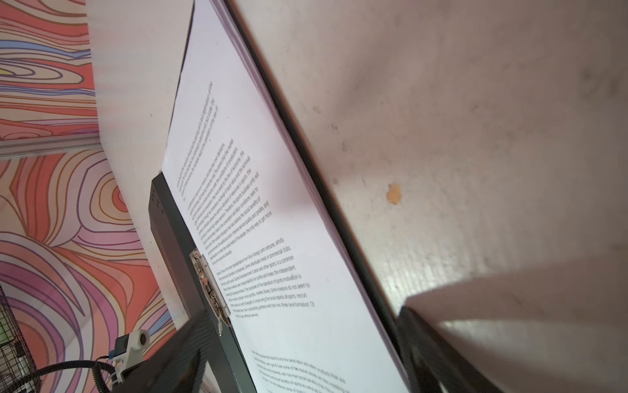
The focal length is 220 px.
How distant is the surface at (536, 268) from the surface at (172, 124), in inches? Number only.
10.2

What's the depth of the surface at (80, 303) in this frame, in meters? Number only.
0.607

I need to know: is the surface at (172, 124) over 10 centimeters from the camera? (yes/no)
Yes.

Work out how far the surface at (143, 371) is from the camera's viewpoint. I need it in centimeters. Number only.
6.3

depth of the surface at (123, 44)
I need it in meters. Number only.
0.257

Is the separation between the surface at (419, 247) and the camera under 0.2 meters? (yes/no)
Yes.

